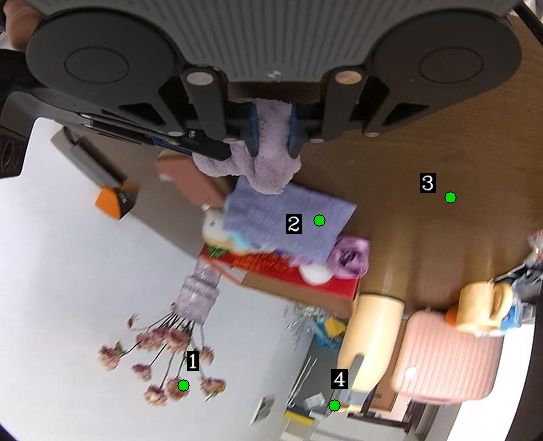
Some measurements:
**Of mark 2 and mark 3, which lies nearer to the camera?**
Mark 3.

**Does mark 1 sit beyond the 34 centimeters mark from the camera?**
Yep.

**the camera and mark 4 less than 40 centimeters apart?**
Nope.

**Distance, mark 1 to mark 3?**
78.2 centimeters.

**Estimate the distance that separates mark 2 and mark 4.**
51.9 centimeters.

